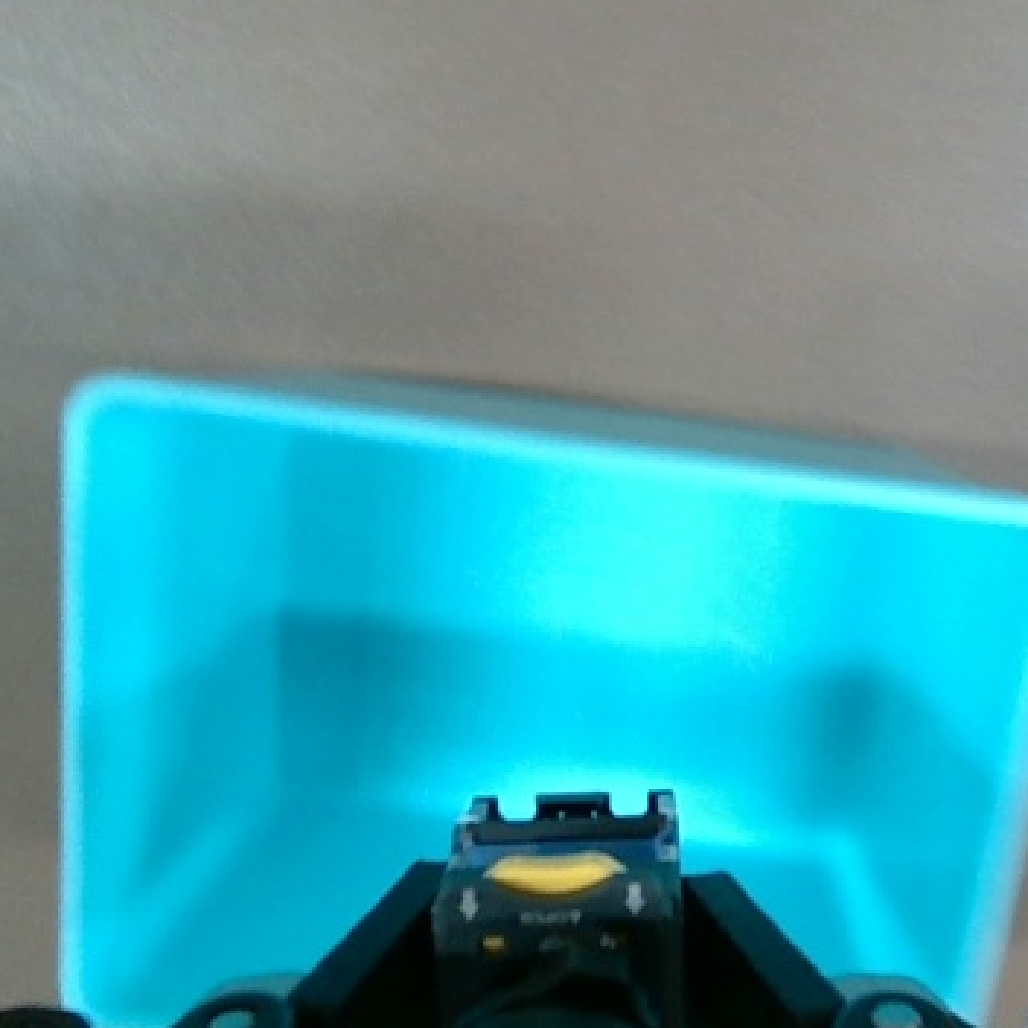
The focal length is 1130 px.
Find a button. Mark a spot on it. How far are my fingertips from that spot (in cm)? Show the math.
Where the fingertips would meet: at (576, 917), depth ~ 16.4 cm
Button: at (575, 872), depth ~ 13.0 cm
Ahead = object depth - fingertip depth = 13.0 - 16.4 = -3.4 cm
Right of the fingertips ~ 0.2 cm
Down from the fingertips ~ -1.8 cm
Distance = sqrt(ahead**2 + right**2 + down**2) = sqrt((-3.4)**2 + 0.2**2 + (-1.8)**2) = 3.9 cm
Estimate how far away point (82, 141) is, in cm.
21.8
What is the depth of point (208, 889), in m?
0.213
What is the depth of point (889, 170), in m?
0.215
